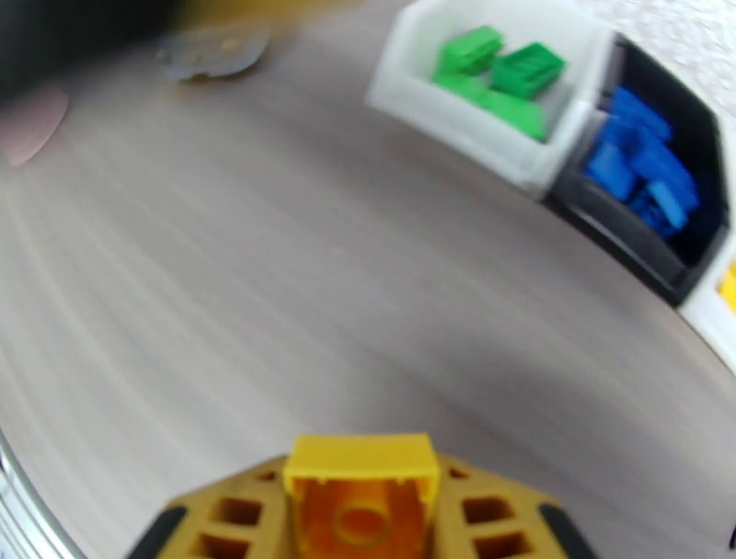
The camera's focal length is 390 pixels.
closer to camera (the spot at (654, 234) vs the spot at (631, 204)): spot at (654, 234)
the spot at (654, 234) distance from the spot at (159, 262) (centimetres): 29.8
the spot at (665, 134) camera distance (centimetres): 22.1
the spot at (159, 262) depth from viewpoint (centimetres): 21.1
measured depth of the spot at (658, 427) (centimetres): 17.8
